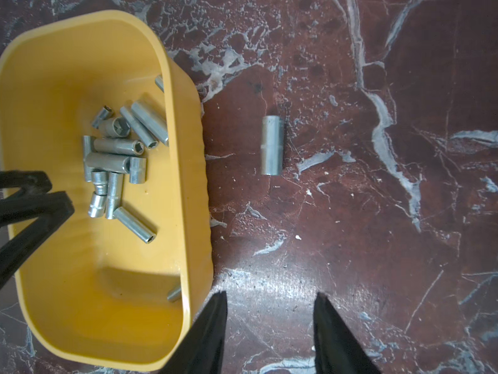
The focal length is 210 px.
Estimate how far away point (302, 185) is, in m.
0.191
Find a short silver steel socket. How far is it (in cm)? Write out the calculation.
Location: (123, 216)
Edge pixels: (115, 209), (152, 240)
Apparent size = √((152 − 115)² + (240 − 209)²) = 48 px
Physical size ≈ 4.9 cm
Distance from the camera = focal length × physical size / apparent size = 210 × 4.9 / 48 = 21.4 cm
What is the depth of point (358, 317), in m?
0.190
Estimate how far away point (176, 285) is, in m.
0.221
